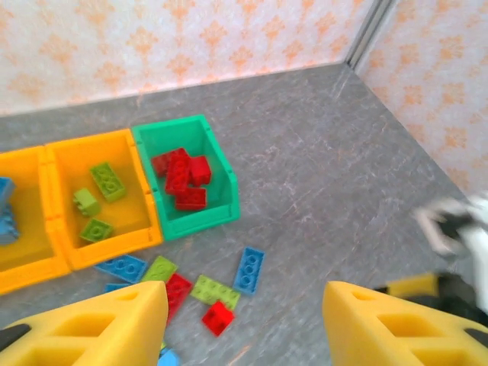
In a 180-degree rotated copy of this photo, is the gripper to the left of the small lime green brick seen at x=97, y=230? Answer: Yes
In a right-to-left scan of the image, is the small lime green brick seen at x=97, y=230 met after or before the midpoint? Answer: After
